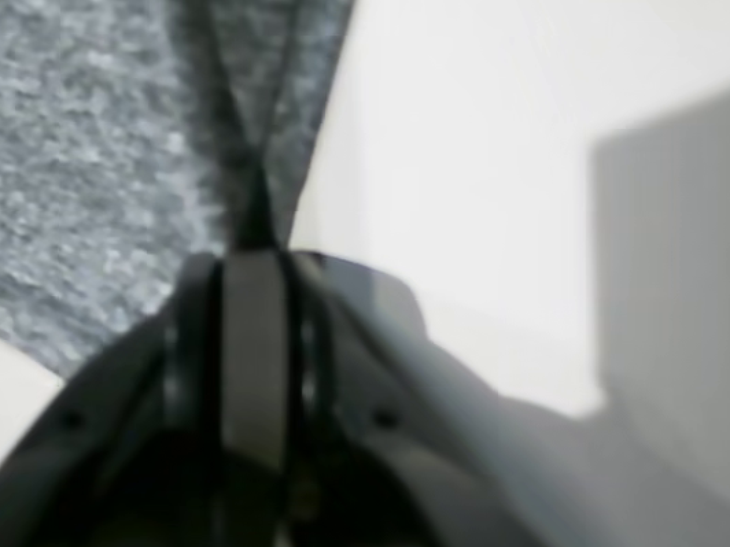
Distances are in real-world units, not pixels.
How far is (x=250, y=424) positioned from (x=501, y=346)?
0.035m

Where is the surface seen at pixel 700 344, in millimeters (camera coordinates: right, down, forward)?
(37, 8, 90)

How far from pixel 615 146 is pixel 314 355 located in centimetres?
4.2

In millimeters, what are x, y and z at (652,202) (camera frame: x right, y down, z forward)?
(31, -7, 89)

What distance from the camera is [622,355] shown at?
3.72 inches

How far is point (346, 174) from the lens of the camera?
109mm

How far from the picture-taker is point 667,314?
91 millimetres

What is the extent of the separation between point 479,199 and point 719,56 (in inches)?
1.14

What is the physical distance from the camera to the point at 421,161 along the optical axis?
10.3 centimetres

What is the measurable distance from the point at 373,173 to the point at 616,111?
0.032 metres

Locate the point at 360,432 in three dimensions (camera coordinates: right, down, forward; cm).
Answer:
(-0.1, 1.8, 8.5)

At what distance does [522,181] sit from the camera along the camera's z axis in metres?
0.097

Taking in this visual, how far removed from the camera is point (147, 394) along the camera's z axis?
0.296 ft

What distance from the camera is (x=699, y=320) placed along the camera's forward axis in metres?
0.089

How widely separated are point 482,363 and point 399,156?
0.030m

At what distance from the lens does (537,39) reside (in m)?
0.092

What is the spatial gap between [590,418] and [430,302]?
0.084ft

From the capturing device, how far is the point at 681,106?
0.086 m
